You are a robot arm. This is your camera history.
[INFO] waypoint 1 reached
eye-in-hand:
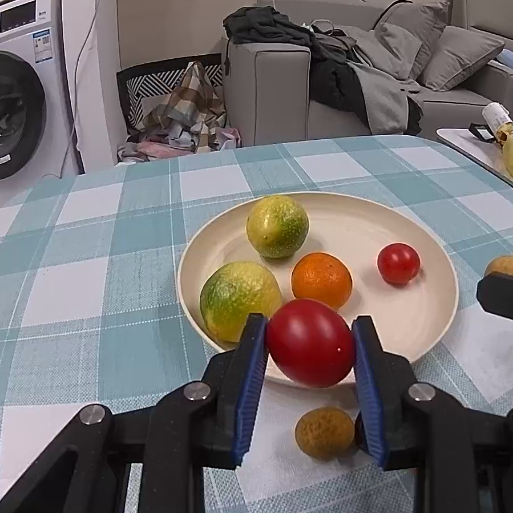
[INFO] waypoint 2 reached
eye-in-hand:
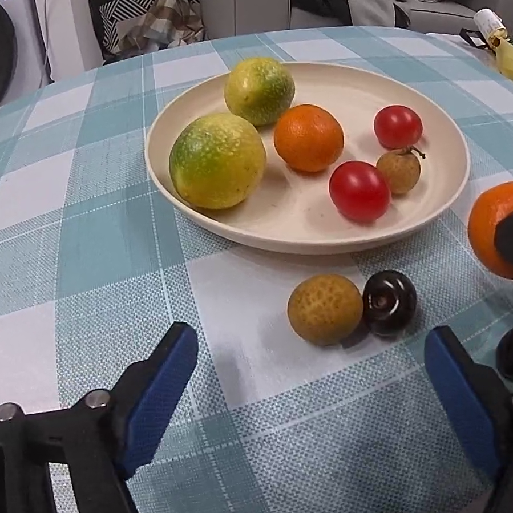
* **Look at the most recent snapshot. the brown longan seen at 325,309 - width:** 1.1 in
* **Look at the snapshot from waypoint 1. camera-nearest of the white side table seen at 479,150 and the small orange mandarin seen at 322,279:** the small orange mandarin
